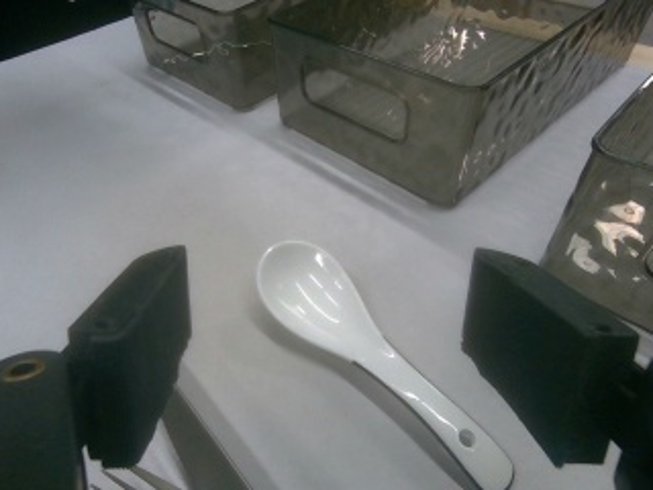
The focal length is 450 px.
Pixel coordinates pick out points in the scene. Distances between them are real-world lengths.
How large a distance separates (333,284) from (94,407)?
15.5cm

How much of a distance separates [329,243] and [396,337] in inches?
2.64

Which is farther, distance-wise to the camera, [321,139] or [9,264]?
[321,139]

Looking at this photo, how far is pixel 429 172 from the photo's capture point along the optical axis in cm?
25.6

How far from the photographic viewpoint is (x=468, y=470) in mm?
163

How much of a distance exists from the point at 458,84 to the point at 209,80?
0.218 metres

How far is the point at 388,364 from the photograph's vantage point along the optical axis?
0.186 metres

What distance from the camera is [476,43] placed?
416 millimetres

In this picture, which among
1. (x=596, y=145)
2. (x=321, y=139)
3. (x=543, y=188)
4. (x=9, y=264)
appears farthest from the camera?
(x=321, y=139)

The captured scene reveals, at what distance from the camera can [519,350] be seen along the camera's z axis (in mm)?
87

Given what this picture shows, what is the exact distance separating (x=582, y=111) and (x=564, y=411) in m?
0.322

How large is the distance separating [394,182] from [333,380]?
5.34 inches

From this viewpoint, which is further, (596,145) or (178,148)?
(178,148)

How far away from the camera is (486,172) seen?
27.5cm

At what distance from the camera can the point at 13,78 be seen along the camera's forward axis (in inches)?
15.91

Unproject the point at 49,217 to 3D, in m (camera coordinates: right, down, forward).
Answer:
(-0.177, -0.018, 0.269)

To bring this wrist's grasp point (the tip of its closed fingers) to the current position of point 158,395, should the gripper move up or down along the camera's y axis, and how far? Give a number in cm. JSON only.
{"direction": "down", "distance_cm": 2.0}

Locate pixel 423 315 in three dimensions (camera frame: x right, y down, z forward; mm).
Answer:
(46, 34, 217)

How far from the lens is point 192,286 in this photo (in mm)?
231

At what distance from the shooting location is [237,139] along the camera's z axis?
323 mm

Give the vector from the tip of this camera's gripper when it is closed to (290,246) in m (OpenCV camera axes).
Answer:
(-0.017, -0.006, 0.105)

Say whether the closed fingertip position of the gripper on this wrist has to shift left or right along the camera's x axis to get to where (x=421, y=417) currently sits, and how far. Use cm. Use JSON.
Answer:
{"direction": "right", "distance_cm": 3.7}

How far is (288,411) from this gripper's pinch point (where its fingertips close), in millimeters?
97

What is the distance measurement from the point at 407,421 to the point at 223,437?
0.075 metres

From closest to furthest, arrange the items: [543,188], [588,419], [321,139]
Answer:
[588,419], [543,188], [321,139]

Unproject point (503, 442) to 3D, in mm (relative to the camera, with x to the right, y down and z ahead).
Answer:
(68, 76, 178)

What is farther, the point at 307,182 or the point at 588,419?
the point at 307,182
